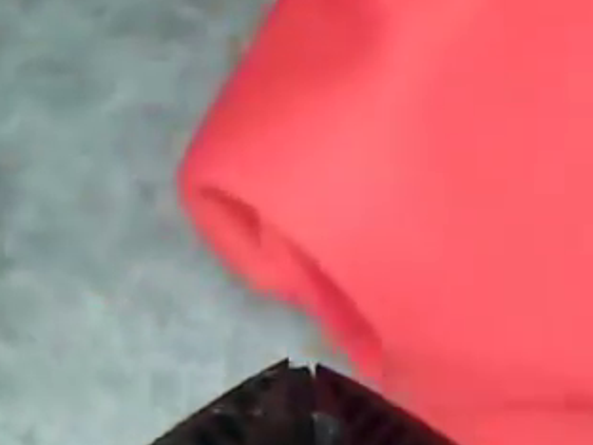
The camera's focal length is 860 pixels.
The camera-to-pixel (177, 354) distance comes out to 7.0 inches.
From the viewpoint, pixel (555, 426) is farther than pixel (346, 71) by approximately 1.4 inches.
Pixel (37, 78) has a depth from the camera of 6.3 inches.
